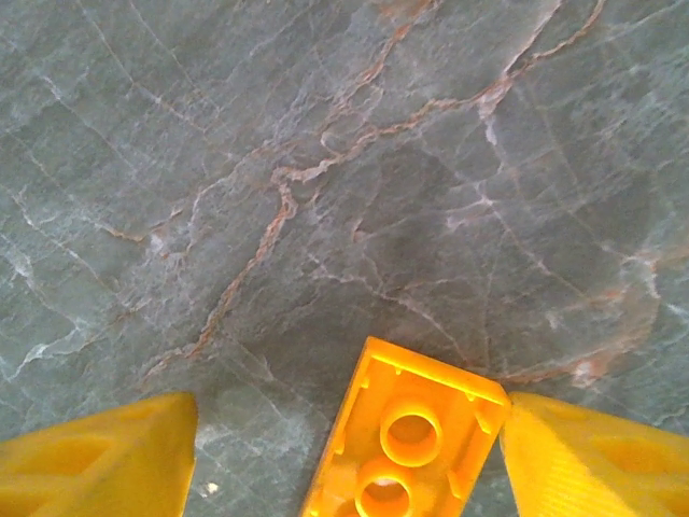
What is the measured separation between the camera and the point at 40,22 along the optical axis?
9.5 cm

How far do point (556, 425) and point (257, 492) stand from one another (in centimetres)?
7.4

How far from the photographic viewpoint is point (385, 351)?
9.2 centimetres

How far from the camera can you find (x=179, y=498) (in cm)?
8.2

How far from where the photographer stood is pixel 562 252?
0.093m

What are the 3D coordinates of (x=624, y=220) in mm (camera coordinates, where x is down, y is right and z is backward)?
(-8, 60, -91)

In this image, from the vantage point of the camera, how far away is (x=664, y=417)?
3.78 inches

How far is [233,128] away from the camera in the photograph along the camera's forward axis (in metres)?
0.095

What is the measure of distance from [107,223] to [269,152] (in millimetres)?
43

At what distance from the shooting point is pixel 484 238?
9.4cm

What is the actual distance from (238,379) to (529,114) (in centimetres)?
9.0

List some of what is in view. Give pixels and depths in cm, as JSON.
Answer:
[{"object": "yellow brick", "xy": [416, 443], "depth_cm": 9.4}, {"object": "grey table", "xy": [323, 161], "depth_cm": 9.4}]

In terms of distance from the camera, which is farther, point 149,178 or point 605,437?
point 149,178

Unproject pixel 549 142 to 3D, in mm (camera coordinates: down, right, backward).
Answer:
(-24, 43, -90)

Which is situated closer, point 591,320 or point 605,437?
point 605,437

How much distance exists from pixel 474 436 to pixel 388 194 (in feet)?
0.186

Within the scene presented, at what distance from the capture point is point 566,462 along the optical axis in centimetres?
6.7
